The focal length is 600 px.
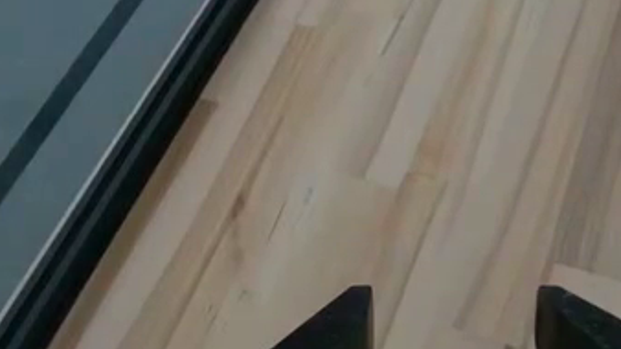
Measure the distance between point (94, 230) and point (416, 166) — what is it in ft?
0.64

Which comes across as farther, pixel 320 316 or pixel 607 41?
pixel 607 41

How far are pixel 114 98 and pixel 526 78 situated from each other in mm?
1436

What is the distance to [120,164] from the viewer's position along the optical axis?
1.295 feet

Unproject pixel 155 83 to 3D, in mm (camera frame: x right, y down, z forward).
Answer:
(-100, -60, 423)

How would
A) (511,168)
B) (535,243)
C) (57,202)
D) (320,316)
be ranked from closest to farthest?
(320,316) < (535,243) < (511,168) < (57,202)

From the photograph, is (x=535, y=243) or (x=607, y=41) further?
(x=607, y=41)

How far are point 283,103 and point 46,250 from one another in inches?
6.53

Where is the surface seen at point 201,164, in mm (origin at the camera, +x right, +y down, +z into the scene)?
(-67, -6, 394)

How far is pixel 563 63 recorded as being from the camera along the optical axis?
1.188 ft

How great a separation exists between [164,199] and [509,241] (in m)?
0.21

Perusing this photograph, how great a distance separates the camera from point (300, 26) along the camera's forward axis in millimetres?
433

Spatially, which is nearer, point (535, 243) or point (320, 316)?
point (320, 316)

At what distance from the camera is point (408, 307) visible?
31.0 cm

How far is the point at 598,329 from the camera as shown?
0.259 ft

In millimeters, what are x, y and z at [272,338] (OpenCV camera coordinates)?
(-19, 89, 323)

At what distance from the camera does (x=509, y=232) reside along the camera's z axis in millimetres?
316

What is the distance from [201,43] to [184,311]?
0.616ft

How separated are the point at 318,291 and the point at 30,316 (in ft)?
0.53

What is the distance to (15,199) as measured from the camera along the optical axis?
1.56m

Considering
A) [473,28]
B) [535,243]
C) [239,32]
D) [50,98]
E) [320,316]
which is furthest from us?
[50,98]

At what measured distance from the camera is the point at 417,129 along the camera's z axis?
365mm

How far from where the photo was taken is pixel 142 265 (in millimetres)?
367
